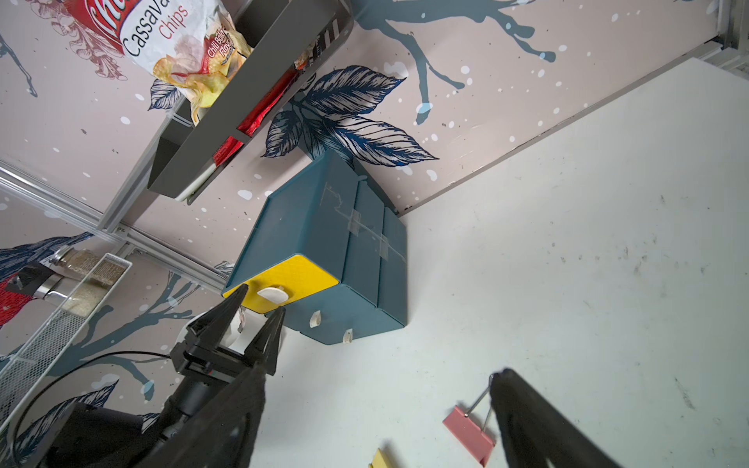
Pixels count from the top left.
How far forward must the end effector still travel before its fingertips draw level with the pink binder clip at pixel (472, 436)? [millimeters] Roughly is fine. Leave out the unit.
107
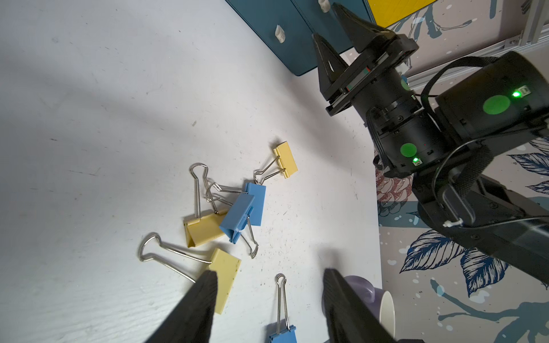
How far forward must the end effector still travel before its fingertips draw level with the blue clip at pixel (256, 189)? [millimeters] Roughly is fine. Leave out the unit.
158
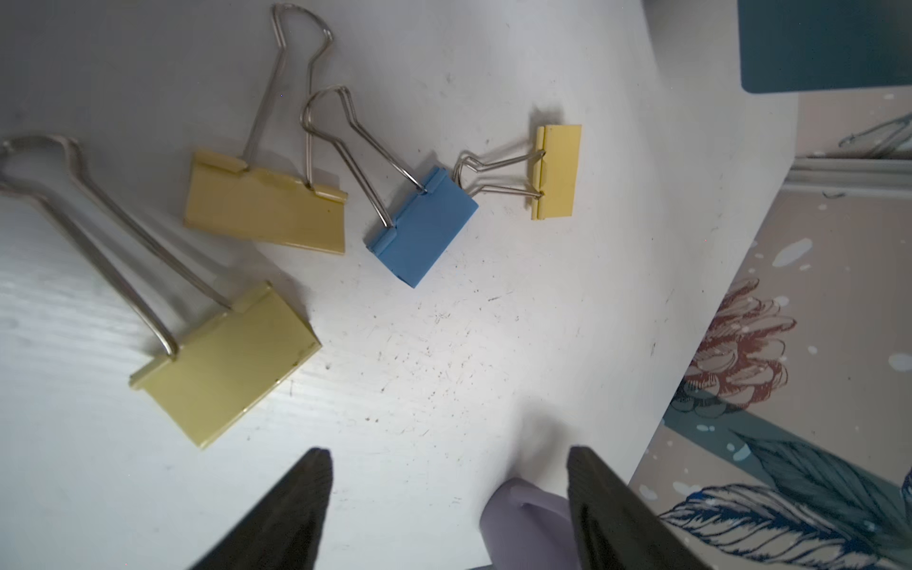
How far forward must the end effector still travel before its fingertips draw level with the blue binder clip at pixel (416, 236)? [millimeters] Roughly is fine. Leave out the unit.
81
